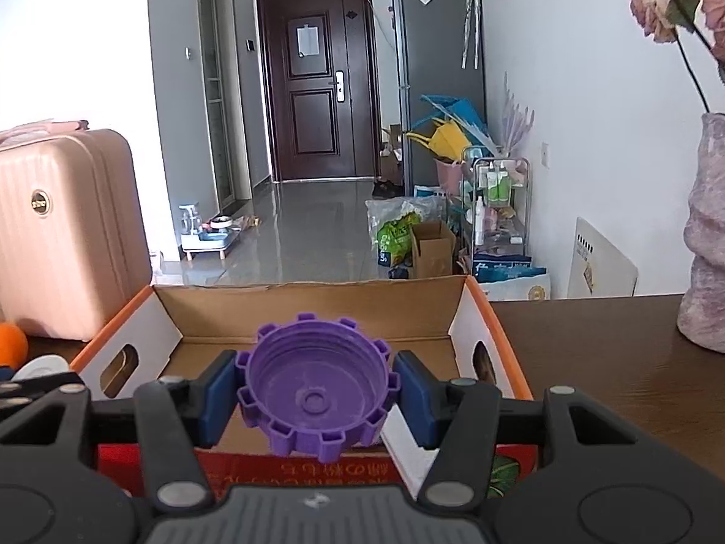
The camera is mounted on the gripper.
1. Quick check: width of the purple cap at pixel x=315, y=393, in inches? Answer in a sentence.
My estimate is 1.8 inches.
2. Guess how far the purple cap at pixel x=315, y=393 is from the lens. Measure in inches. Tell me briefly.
Close to 5.3 inches.
